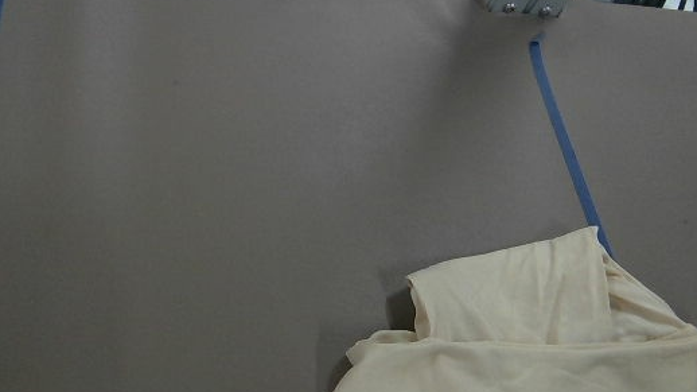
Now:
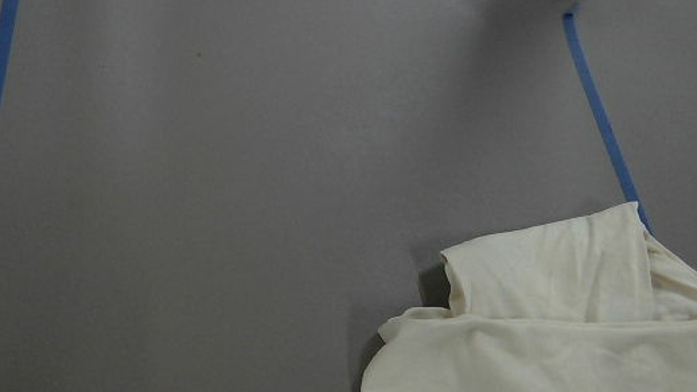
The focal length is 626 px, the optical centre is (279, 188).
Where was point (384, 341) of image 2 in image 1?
[351, 364]
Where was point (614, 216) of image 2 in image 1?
[574, 240]
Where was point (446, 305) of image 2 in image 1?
[411, 328]
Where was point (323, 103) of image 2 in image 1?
[295, 130]
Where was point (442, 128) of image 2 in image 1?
[410, 154]
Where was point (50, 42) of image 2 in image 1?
[29, 71]
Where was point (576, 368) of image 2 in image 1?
[536, 389]
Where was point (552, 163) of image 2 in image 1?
[516, 188]
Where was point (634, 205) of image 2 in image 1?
[594, 229]
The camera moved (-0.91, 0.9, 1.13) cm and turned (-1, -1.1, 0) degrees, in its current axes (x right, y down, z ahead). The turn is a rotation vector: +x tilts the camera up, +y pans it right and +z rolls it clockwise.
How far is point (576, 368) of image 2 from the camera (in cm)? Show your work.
In image 1: (536, 389)
Lens distortion: small
Without the rotation = (536, 389) rotated by (1, 1.1, 0) degrees = (549, 379)
Parallax in x = 549 - 576 = -27 px
Pixels from centre = 549 - 279 = 270 px
Depth = (focal length × move right - pixels from centre × move ahead) / parallax = (626 × (-0.91) - 270 × 1.13) / (-27) = (-569.66 - 305.1) / (-27) = -874.76 / (-27) = 32.4 cm
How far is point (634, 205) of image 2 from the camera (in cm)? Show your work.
In image 1: (594, 229)
Lens distortion: small
Without the rotation = (594, 229) rotated by (1, 1.1, 0) degrees = (609, 218)
Parallax in x = 609 - 634 = -25 px
Pixels from centre = 609 - 279 = 330 px
Depth = (focal length × move right - pixels from centre × move ahead) / parallax = (626 × (-0.91) - 330 × 1.13) / (-25) = (-569.66 - 372.9) / (-25) = -942.56 / (-25) = 37.7 cm
